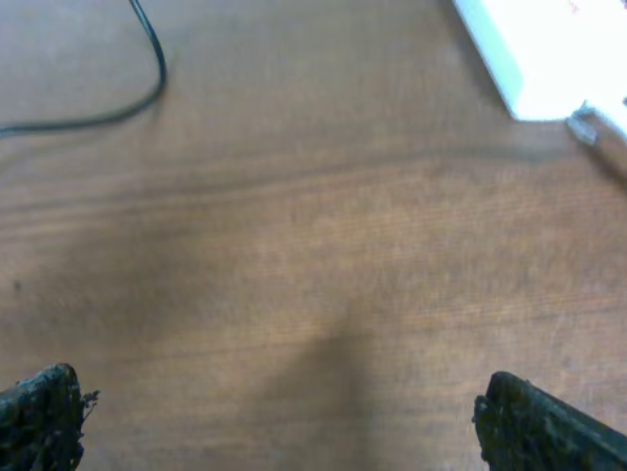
What's the distance to the spot at pixel [243, 206] from the camera position?
A: 4 inches B: 8 inches
-> B
What's the distance to the spot at pixel [514, 404] from the camera position?
A: 3 inches B: 2 inches C: 10 inches D: 6 inches
-> A
What's the distance to the spot at pixel [459, 315] from the camera position?
A: 3 inches B: 4 inches C: 2 inches D: 6 inches
-> D
What's the distance to the spot at pixel [622, 90] from the camera position?
A: 5 inches B: 8 inches
-> B
